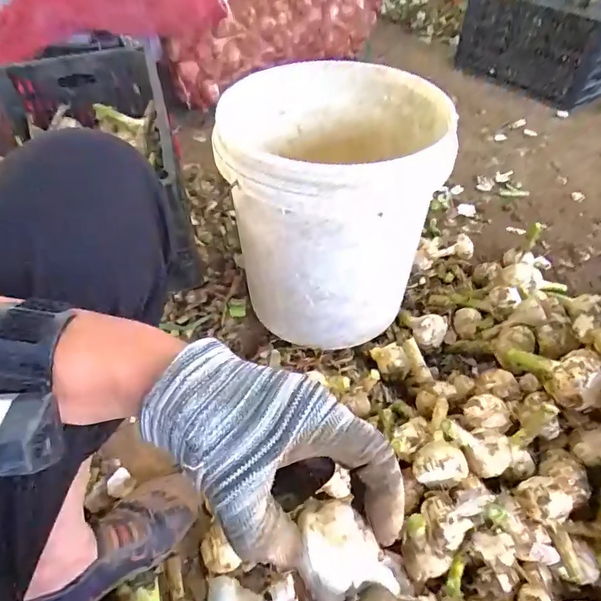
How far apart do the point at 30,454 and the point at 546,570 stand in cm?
52.1

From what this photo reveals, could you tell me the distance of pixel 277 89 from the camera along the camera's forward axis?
65.1cm

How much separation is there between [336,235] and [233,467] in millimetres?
357

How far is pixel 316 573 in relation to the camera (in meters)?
0.214

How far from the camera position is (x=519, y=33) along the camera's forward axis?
4.440 feet

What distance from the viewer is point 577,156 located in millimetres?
1094

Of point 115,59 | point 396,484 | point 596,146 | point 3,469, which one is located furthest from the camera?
point 596,146

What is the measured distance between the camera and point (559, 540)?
471mm

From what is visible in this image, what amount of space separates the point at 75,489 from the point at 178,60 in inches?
39.01

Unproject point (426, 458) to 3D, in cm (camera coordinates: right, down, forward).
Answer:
(13.7, 17.1, 48.7)

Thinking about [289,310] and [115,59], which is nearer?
[289,310]

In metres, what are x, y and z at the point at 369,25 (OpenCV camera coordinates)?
(0.205, -0.817, 1.338)

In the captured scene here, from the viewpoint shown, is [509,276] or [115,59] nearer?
[509,276]

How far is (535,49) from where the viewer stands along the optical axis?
130.7 centimetres

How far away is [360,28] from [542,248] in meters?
0.883

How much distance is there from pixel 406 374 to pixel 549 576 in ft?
0.936

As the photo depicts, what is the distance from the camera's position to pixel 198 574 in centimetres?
52.3

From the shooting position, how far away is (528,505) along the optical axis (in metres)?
0.471

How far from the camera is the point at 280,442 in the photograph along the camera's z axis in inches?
8.63

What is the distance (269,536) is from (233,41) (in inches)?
46.61

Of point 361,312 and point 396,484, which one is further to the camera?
point 361,312

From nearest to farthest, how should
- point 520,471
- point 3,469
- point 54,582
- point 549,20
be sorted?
point 3,469 < point 54,582 < point 520,471 < point 549,20

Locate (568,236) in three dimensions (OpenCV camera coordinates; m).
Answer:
(0.555, -0.132, 0.932)
